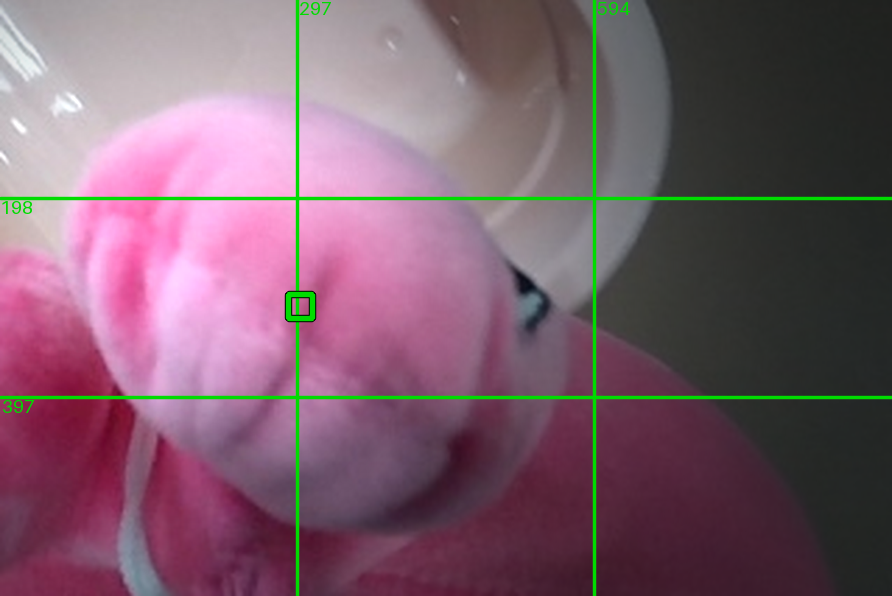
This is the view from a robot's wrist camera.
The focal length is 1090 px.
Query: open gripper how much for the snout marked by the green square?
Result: It measures about 6.2 centimetres.
